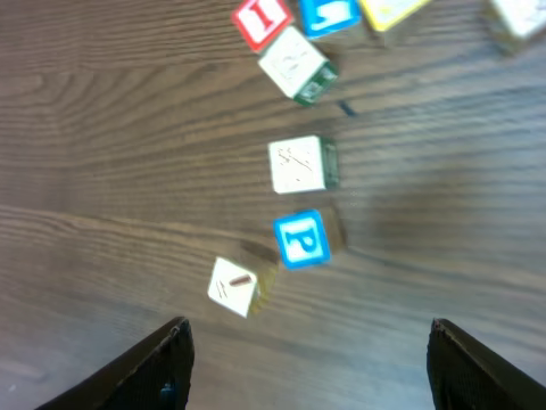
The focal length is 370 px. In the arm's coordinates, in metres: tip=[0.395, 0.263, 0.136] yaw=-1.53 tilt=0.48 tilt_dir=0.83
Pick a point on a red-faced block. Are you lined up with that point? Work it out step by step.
Red-faced block: at (259, 30)
Where the gripper would land: (389, 238)
Offset right in the image ~ -0.074 m
Offset up in the image ~ 0.123 m
Image right, in the arm's axes = (cos(yaw), sin(yaw)) = (cos(-1.53), sin(-1.53)) = (0.041, -0.999)
Image up, in the arm's axes = (-sin(yaw), cos(yaw)) = (0.999, 0.041)
Move = offset right * image right + offset up * image up = -0.074 * (0.041, -0.999) + 0.123 * (0.999, 0.041) = (0.120, 0.079) m
Target = tip + move = (0.395, 0.263) + (0.120, 0.079) = (0.515, 0.342) m
Length of the move = sqrt(0.120**2 + 0.079**2) = 0.144 m
Lined up (within 0.02 m)? 0.144 >= 0.02, so no
